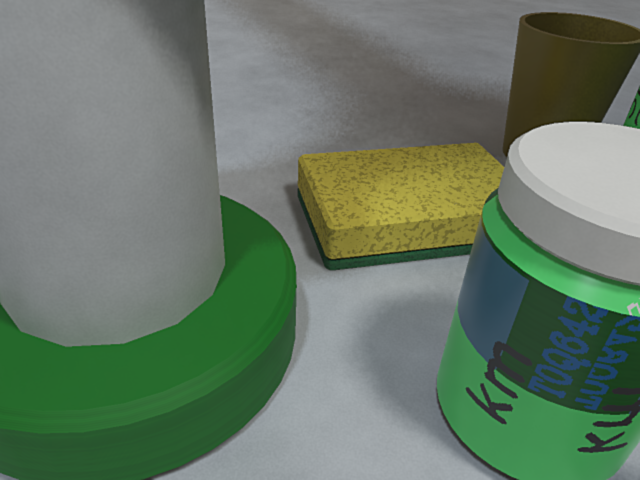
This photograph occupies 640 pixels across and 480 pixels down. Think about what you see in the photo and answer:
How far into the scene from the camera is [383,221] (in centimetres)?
23.2

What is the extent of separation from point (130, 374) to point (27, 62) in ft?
0.277

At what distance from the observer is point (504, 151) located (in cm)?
34.9

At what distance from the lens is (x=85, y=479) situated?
0.149m

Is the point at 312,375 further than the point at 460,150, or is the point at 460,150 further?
the point at 460,150

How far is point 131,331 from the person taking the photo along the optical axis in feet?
0.507

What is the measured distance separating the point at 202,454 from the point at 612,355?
0.119 metres

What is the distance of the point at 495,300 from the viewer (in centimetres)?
13.7

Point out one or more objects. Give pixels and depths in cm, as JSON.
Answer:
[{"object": "cup", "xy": [567, 70], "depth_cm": 28.8}]

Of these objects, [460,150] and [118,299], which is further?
[460,150]

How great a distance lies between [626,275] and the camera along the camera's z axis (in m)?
0.112

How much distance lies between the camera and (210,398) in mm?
149

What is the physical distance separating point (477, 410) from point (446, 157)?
0.531 ft

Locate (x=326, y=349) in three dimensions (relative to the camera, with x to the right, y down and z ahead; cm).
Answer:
(0.3, 4.3, 20.3)

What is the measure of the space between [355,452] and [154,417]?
0.066m

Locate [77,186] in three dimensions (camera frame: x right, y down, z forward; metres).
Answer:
(-0.057, -0.013, 0.123)

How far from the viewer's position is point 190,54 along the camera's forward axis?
0.424 feet

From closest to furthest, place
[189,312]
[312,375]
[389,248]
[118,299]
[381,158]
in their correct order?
[118,299] < [189,312] < [312,375] < [389,248] < [381,158]
